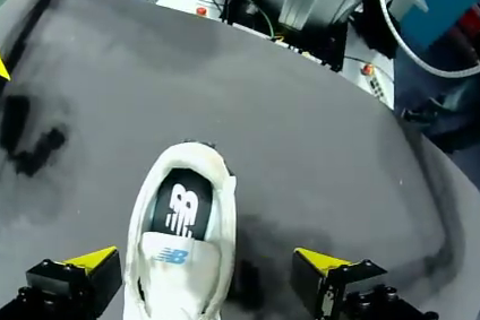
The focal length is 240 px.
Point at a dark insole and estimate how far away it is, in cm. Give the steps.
Location: (183, 204)
Opposite edges: (157, 197), (211, 207)
Apparent size = sqrt((211 - 157)^2 + (207 - 197)^2) = 55 px
Actual size ≈ 4.7 cm
Distance from the camera = focal length * actual size / apparent size = 240 * 4.7 / 55 = 20.5 cm
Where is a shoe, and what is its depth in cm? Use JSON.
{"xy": [181, 238], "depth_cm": 19.2}
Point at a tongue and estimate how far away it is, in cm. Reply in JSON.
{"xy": [178, 279], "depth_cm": 18.3}
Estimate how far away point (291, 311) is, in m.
0.258
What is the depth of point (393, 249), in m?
0.283
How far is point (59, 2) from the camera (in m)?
0.351
